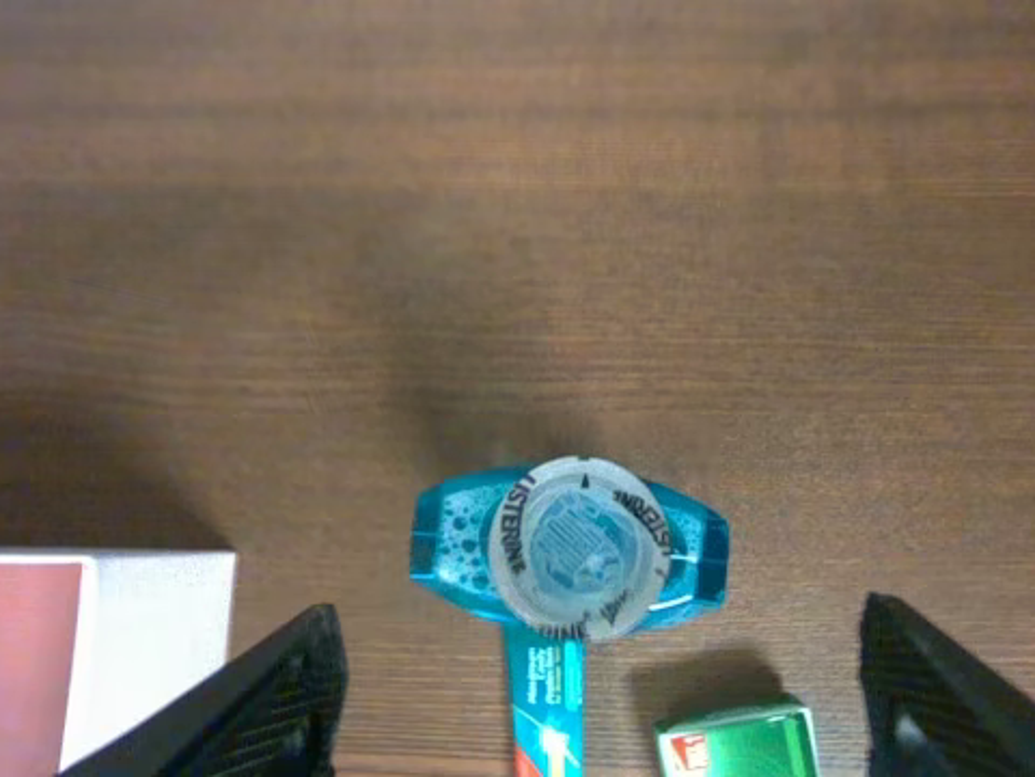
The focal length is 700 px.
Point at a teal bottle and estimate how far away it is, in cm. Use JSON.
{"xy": [566, 549], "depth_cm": 12.0}
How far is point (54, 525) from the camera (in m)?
0.28
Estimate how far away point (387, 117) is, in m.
0.33
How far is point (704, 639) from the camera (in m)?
0.28
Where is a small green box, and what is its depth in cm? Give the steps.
Pixel: (740, 743)
Edge pixels: (656, 735), (813, 735)
Span in pixels = 813 - 656 = 157 px
Actual span ≈ 5.7 cm
Depth = focal length × actual span / span in pixels = 700 × 5.7 / 157 = 25.4 cm
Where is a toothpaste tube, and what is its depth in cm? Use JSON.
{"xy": [537, 702], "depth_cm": 26.4}
